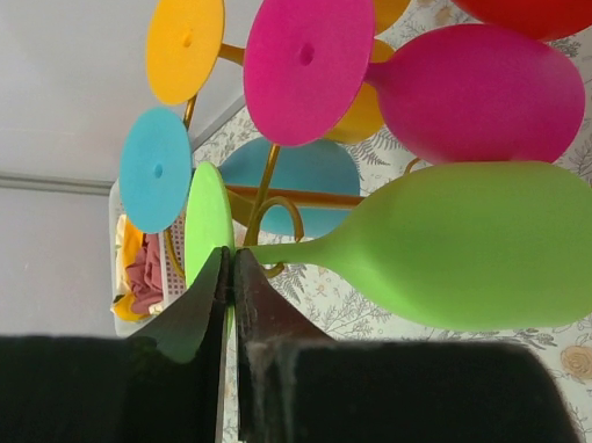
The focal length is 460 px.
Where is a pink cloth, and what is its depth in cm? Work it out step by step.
Position in the image: (144, 274)
Opposite edges: (142, 246), (146, 313)
Size in the image = √((146 − 142)² + (313 − 246)²) = 67 px
Real size ≈ 13.0 cm
Distance from the camera = focal length × real size ÷ size in the image = 460 × 13.0 ÷ 67 = 89.3 cm
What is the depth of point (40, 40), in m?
0.640
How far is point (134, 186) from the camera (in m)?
0.291
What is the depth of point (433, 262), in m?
0.178
